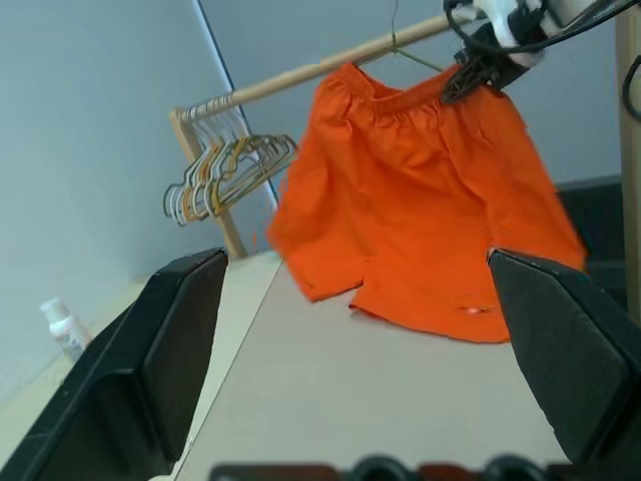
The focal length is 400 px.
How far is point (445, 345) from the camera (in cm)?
40.8
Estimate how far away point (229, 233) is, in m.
0.83
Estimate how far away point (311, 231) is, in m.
0.59
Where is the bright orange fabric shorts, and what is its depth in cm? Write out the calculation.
Position in the image: (408, 184)
Endpoints: (295, 160), (579, 241)
Size in pixels = √((579 − 295)² + (241 − 160)²) = 295 px
True size ≈ 36.9 cm
Depth = focal length × true size ÷ size in pixels = 400 × 36.9 ÷ 295 = 50.0 cm
